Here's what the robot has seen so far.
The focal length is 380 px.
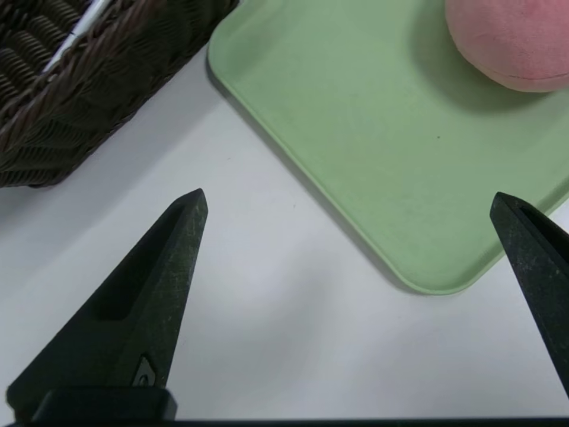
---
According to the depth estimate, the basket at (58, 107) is 0.240 meters from the camera.
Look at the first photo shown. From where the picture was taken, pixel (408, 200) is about 0.261 meters away.
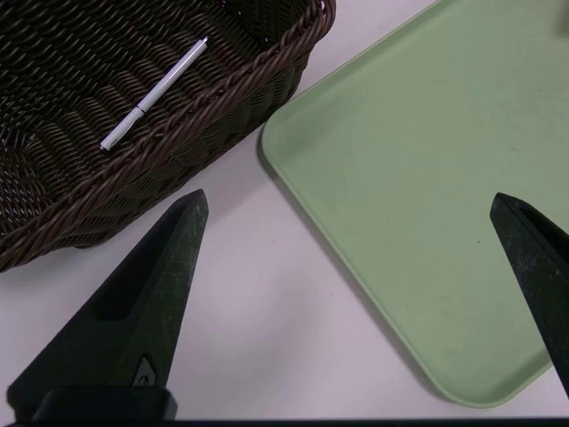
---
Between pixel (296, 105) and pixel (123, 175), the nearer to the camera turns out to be pixel (123, 175).
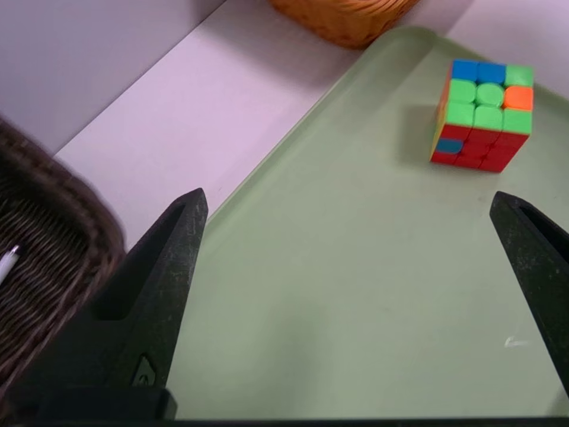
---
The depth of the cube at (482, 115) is 0.241 meters.
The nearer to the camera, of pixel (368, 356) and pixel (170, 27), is pixel (368, 356).
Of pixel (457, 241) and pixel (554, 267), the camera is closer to pixel (554, 267).
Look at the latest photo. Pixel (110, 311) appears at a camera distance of 0.081 meters.
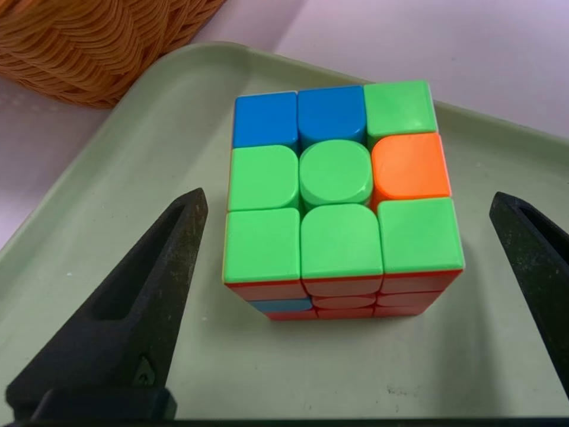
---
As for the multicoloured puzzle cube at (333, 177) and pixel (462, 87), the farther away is pixel (462, 87).
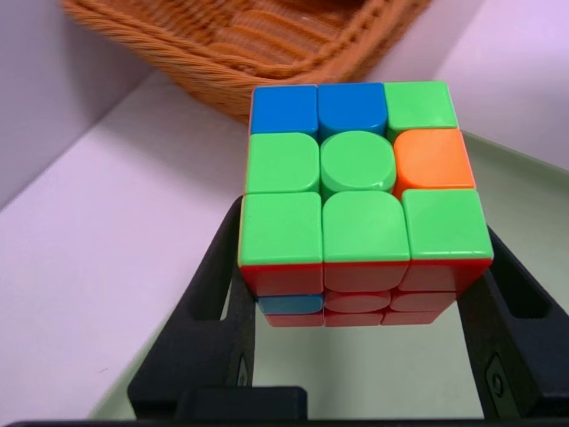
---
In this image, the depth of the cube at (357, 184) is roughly 0.097 meters.
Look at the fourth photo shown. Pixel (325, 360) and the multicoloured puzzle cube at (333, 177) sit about 0.070 meters from each other.
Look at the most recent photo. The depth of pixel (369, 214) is 0.092 meters.
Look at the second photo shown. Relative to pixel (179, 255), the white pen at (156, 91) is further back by 0.245 meters.
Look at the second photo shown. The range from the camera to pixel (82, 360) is 0.069 meters.
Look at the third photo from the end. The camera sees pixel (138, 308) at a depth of 0.079 meters.
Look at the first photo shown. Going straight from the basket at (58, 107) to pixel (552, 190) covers 0.316 meters.
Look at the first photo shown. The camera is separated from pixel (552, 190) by 0.239 meters.
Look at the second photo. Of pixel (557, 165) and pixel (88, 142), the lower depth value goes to pixel (557, 165).
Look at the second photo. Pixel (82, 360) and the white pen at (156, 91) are 0.315 meters apart.
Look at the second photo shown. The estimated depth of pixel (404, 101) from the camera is 0.314 meters.
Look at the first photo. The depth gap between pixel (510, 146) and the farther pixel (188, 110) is 0.068 meters.
